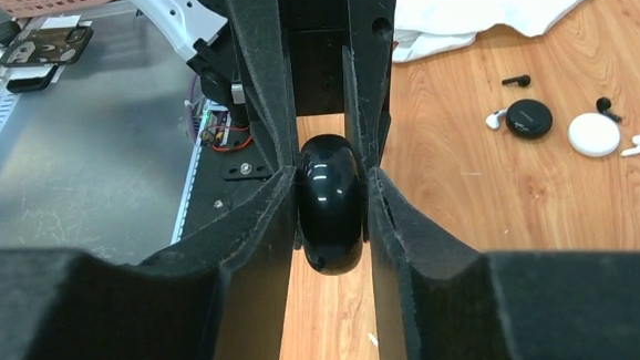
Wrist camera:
[request] Left or right: where is the black earbud at [604, 103] relative to the jaws?
[reply] Right.
[request] Tell me the along-axis distance from the gripper's tips to the black earbud at [604, 103]. [centimetres]
[reply] 23.9 cm.
